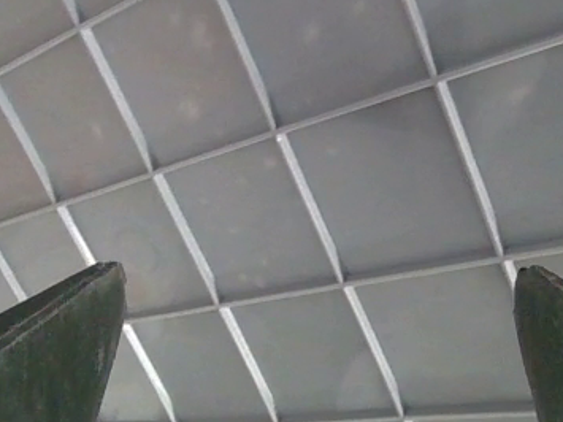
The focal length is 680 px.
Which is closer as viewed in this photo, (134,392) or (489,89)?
(489,89)

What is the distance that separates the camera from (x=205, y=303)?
0.235m

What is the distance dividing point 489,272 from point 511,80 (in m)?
0.052

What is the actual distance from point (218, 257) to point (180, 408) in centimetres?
7.6

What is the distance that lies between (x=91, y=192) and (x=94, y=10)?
0.063 metres

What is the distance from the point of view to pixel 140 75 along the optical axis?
0.206m

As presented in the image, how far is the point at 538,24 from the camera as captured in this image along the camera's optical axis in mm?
146

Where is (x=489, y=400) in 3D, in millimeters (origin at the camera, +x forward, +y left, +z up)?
(195, -60, -55)

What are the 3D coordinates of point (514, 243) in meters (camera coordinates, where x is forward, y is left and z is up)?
(0.170, -0.060, -0.008)

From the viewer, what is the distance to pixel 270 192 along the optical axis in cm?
20.2

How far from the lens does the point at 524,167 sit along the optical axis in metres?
0.161

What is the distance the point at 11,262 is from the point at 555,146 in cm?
21.0

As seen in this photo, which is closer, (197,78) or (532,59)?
(532,59)

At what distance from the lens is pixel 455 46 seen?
158mm

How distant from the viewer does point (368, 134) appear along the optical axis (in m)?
0.179

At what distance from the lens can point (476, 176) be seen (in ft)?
0.553

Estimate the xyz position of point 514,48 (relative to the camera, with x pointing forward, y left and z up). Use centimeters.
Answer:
(15.1, -5.3, 3.7)

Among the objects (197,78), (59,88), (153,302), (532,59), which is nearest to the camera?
(532,59)

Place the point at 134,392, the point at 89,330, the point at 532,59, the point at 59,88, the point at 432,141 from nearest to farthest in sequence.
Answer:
the point at 89,330 < the point at 532,59 < the point at 432,141 < the point at 59,88 < the point at 134,392

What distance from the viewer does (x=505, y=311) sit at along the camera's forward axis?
0.181 m

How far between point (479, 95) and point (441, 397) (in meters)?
0.094

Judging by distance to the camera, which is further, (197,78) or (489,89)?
(197,78)

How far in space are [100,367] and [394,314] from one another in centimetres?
9.2
